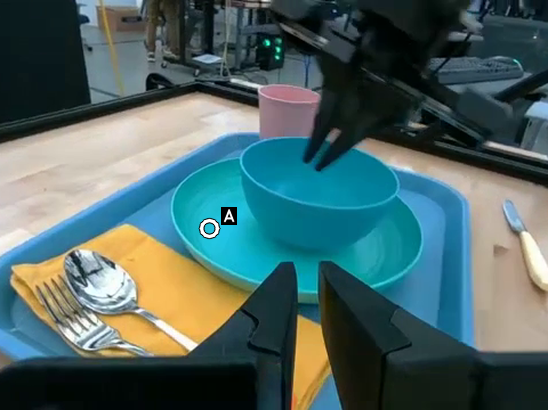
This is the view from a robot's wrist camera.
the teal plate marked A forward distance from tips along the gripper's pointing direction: 25.8 centimeters.
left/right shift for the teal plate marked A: Left 7.3 centimeters.
